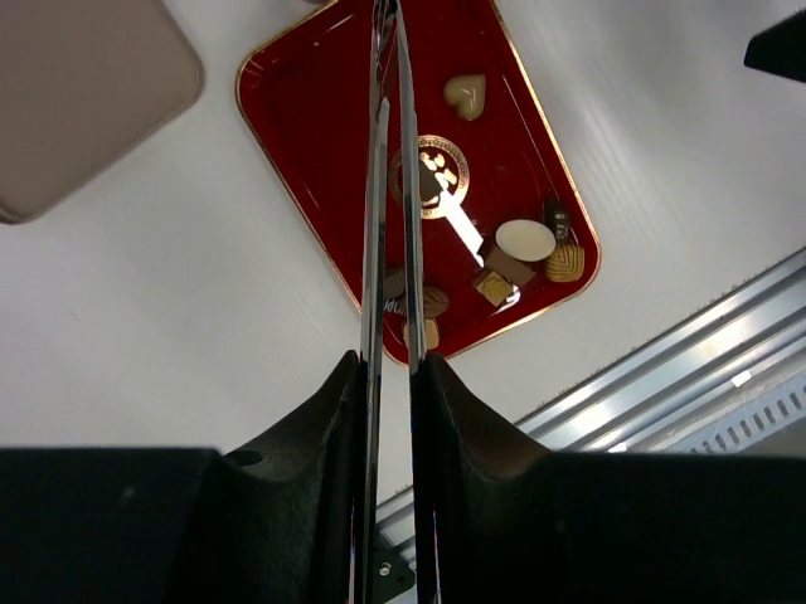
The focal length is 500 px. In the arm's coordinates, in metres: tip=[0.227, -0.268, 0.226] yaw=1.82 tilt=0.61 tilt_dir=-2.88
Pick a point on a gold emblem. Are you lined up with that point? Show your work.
Gold emblem: pixel (441, 156)
Going straight down, the gripper lands at: (397, 252)
Offset right in the image ≈ 0.029 m
Offset up in the image ≈ 0.066 m
Image right, in the arm's axes = (cos(yaw), sin(yaw)) = (cos(1.82), sin(1.82)) = (-0.247, 0.969)
Image up, in the arm's axes = (-sin(yaw), cos(yaw)) = (-0.969, -0.247)
Move = offset right * image right + offset up * image up = 0.029 * (-0.247, 0.969) + 0.066 * (-0.969, -0.247) = (-0.071, 0.012) m
New position = tip + move = (0.227, -0.268) + (-0.071, 0.012) = (0.156, -0.256) m
Distance to move = sqrt((-0.071)^2 + 0.012^2) = 0.072 m
Lined up (within 0.02 m)? 0.072 >= 0.02, so no
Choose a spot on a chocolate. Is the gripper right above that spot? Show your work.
Chocolate: pixel (501, 263)
Going straight down, the gripper lands at: (397, 252)
Offset right in the image ≈ 0.071 m
Offset up in the image ≈ -0.005 m
Image right, in the arm's axes = (cos(yaw), sin(yaw)) = (cos(1.82), sin(1.82)) = (-0.247, 0.969)
Image up, in the arm's axes = (-sin(yaw), cos(yaw)) = (-0.969, -0.247)
Move = offset right * image right + offset up * image up = 0.071 * (-0.247, 0.969) + (-0.005) * (-0.969, -0.247) = (-0.013, 0.070) m
New position = tip + move = (0.227, -0.268) + (-0.013, 0.070) = (0.214, -0.198) m
Distance to move = sqrt((-0.013)^2 + 0.070^2) = 0.071 m
Lined up (within 0.02 m)? 0.071 >= 0.02, so no
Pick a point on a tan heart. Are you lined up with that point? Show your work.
Tan heart: pixel (466, 91)
Going straight down, the gripper lands at: (397, 252)
Offset right in the image ≈ 0.043 m
Offset up in the image ≈ 0.106 m
Image right, in the arm's axes = (cos(yaw), sin(yaw)) = (cos(1.82), sin(1.82)) = (-0.247, 0.969)
Image up, in the arm's axes = (-sin(yaw), cos(yaw)) = (-0.969, -0.247)
Move = offset right * image right + offset up * image up = 0.043 * (-0.247, 0.969) + 0.106 * (-0.969, -0.247) = (-0.113, 0.015) m
New position = tip + move = (0.227, -0.268) + (-0.113, 0.015) = (0.114, -0.253) m
Distance to move = sqrt((-0.113)^2 + 0.015^2) = 0.114 m
Lined up (within 0.02 m)? 0.114 >= 0.02, so no
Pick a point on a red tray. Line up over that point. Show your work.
Red tray: pixel (304, 84)
Going straight down, the gripper lands at: (397, 252)
Offset right in the image ≈ -0.062 m
Offset up in the image ≈ 0.111 m
Image right, in the arm's axes = (cos(yaw), sin(yaw)) = (cos(1.82), sin(1.82)) = (-0.247, 0.969)
Image up, in the arm's axes = (-sin(yaw), cos(yaw)) = (-0.969, -0.247)
Move = offset right * image right + offset up * image up = -0.062 * (-0.247, 0.969) + 0.111 * (-0.969, -0.247) = (-0.092, -0.087) m
New position = tip + move = (0.227, -0.268) + (-0.092, -0.087) = (0.135, -0.355) m
Distance to move = sqrt((-0.092)^2 + (-0.087)^2) = 0.127 m
Already lined up (within 0.02 m)? 0.127 >= 0.02, so no
